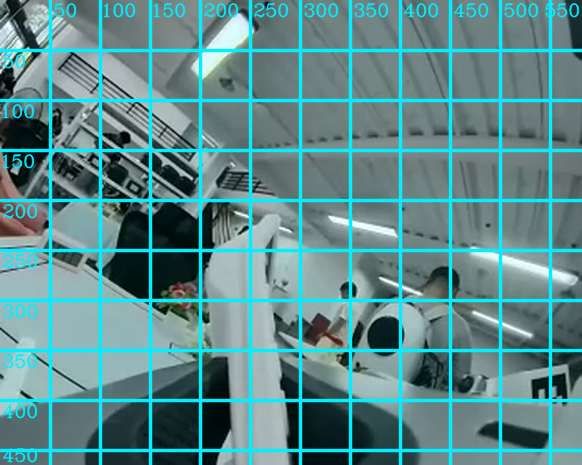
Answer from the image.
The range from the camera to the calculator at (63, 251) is 49 cm.
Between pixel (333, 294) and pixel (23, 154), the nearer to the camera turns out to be pixel (23, 154).
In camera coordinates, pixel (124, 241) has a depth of 97 cm.
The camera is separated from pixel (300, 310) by 496 cm.
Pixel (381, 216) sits 408 cm from the camera.
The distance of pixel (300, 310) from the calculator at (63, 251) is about 480 cm.
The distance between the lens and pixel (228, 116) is 356 cm.
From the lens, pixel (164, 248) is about 112 cm away.
